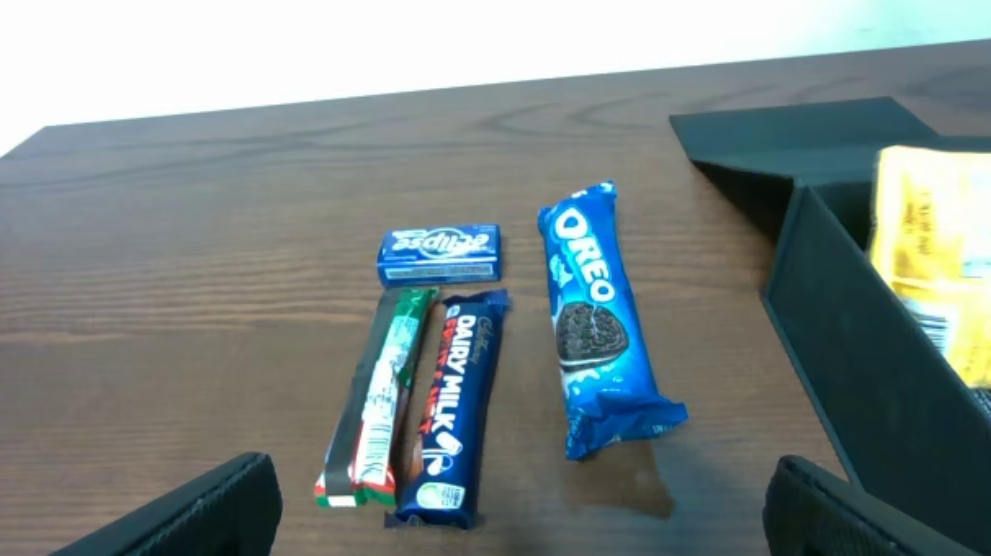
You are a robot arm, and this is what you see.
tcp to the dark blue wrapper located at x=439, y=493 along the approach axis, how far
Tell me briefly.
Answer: 0.095 m forward.
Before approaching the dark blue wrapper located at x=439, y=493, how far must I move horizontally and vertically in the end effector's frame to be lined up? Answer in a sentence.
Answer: It's 0.033 m to the left and 0.102 m down in the gripper's frame.
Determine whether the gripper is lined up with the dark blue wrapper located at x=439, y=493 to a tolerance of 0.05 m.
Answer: no
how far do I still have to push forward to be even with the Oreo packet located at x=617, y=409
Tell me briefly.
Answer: 0.114 m from the fingertips.
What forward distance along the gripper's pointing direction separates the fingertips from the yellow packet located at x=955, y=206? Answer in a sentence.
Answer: It's 0.141 m.
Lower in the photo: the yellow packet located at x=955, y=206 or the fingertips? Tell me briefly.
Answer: In the photo, the fingertips appear lower than the yellow packet located at x=955, y=206.
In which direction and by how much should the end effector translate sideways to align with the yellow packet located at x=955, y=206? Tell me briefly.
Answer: Roughly 0.181 m to the right.
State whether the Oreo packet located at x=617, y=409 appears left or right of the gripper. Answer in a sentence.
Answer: That's right.
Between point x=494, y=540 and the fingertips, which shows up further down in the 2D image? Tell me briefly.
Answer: Point x=494, y=540 is further down in the 2D image.
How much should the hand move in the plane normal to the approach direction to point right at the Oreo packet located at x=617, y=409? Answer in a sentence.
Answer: Aligning the claw with the Oreo packet located at x=617, y=409 in the gripper's own frame takes 0.043 m to the right and 0.073 m down.
